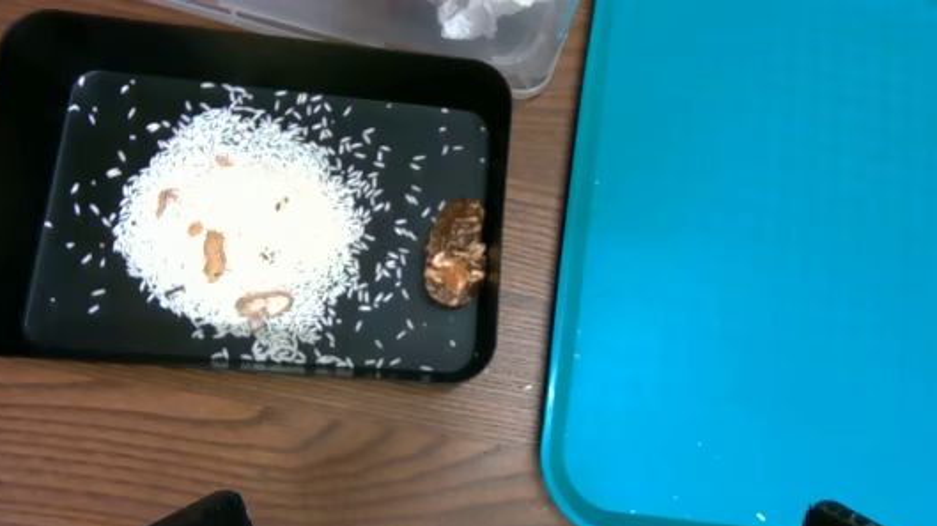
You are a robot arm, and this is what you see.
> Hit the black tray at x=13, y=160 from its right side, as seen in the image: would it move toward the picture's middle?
No.
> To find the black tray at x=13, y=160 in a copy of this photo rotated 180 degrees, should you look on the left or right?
Right.
